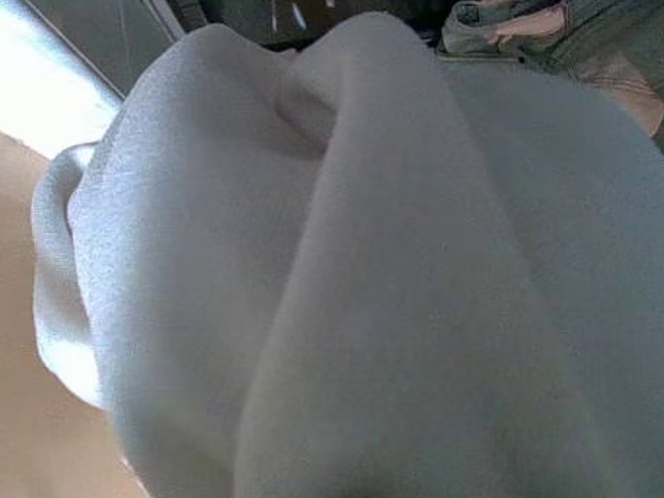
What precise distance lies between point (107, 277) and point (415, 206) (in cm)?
3.9

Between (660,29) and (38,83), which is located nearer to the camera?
(38,83)

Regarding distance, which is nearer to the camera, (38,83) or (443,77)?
(443,77)

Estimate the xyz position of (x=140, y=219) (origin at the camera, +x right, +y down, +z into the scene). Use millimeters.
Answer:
(-23, -4, 71)

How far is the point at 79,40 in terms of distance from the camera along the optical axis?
31.7 centimetres

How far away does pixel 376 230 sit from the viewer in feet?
0.232

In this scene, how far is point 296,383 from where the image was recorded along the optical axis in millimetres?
69

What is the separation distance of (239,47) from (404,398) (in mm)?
54

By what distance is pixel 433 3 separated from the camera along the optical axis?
2.056ft

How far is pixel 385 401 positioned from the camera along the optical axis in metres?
0.068

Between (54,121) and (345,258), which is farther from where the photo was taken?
(54,121)

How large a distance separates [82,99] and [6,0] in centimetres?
8.9

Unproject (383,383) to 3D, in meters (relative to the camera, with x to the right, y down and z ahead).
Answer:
(0.006, 0.015, 0.068)

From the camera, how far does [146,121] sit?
72 millimetres

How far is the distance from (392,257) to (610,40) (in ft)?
2.015

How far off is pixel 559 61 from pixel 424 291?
62.7 cm

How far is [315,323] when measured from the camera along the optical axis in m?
0.069

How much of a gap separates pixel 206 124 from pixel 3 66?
0.875 feet

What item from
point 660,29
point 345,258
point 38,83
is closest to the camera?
point 345,258

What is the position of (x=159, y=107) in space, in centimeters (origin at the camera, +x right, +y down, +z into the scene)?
(-2.2, -1.8, 7.2)

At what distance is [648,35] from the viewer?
1.848 ft

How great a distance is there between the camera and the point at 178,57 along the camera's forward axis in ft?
0.265

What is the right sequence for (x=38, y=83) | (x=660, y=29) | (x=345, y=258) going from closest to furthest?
(x=345, y=258), (x=38, y=83), (x=660, y=29)
